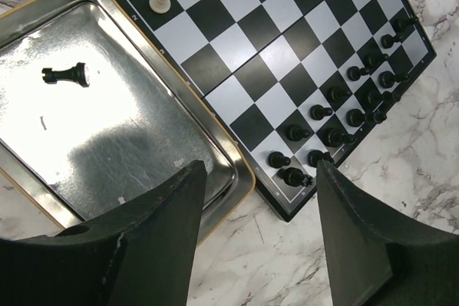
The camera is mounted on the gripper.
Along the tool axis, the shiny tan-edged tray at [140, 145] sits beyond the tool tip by 80 mm.
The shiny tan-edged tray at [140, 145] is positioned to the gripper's left.
